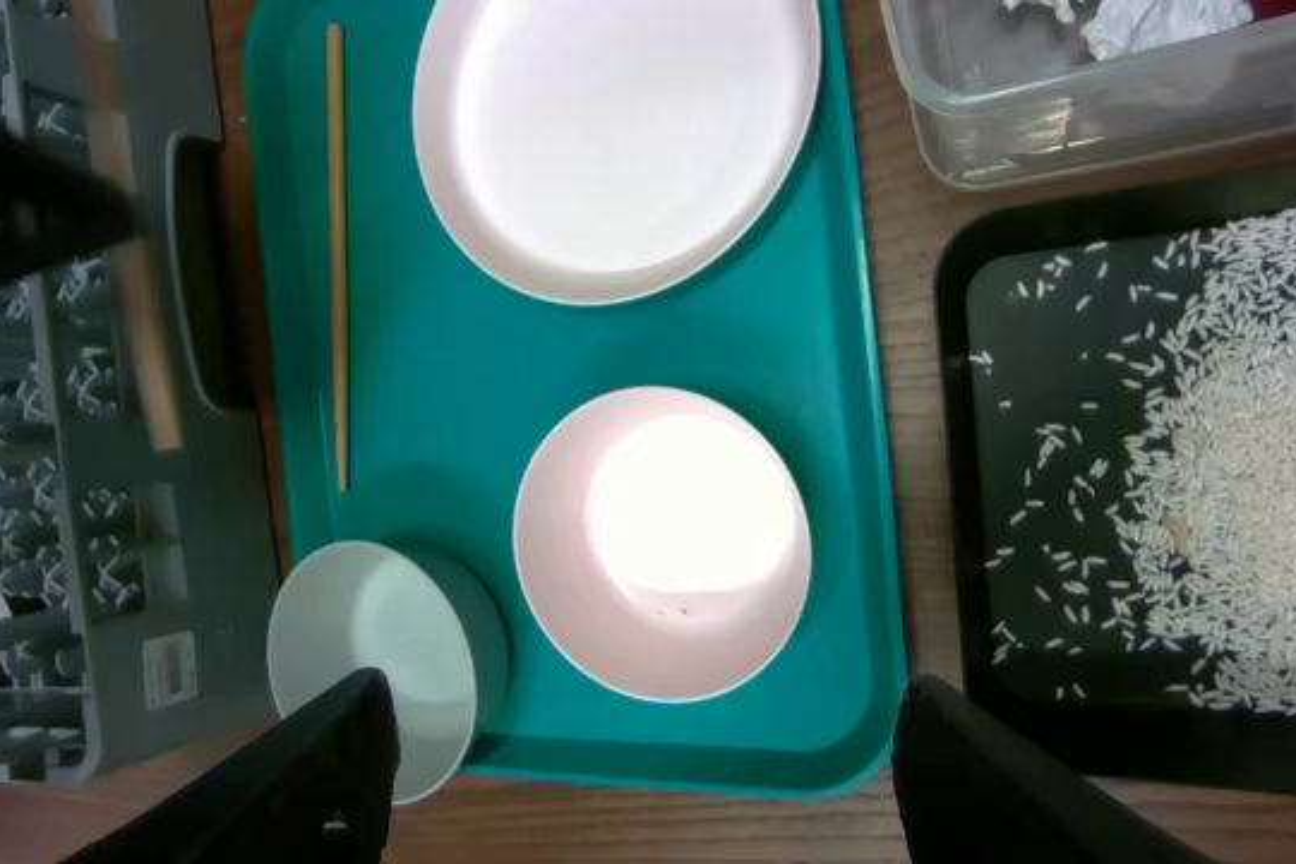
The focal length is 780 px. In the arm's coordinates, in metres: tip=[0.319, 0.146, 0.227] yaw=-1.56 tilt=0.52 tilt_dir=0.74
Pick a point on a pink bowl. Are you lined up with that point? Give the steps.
Pink bowl: pixel (661, 519)
Where the gripper would land: (852, 492)
Error right in the picture ≈ -0.080 m
Error up in the picture ≈ -0.015 m
Picture right, in the arm's axes = (cos(yaw), sin(yaw)) = (cos(-1.56), sin(-1.56)) = (0.011, -1.000)
Picture up, in the arm's axes = (-sin(yaw), cos(yaw)) = (1.000, 0.011)
Move = error right × picture right + error up × picture up = -0.080 × (0.011, -1.000) + (-0.015) × (1.000, 0.011) = (-0.016, 0.080) m
Goal = tip + move = (0.319, 0.146) + (-0.016, 0.080) = (0.303, 0.226) m
Length of the move = √((-0.016)² + 0.080²) = 0.082 m
Lined up (within 0.02 m)? 0.082 ≥ 0.02, so no
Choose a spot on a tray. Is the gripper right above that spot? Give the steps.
Tray: pixel (481, 361)
Where the gripper would land: (852, 492)
Error right in the picture ≈ -0.175 m
Error up in the picture ≈ 0.055 m
Picture right, in the arm's axes = (cos(yaw), sin(yaw)) = (cos(-1.56), sin(-1.56)) = (0.011, -1.000)
Picture up, in the arm's axes = (-sin(yaw), cos(yaw)) = (1.000, 0.011)
Move = error right × picture right + error up × picture up = -0.175 × (0.011, -1.000) + 0.055 × (1.000, 0.011) = (0.053, 0.176) m
Goal = tip + move = (0.319, 0.146) + (0.053, 0.176) = (0.372, 0.322) m
Length of the move = √(0.053² + 0.176²) = 0.184 m
Lined up (within 0.02 m)? 0.184 ≥ 0.02, so no
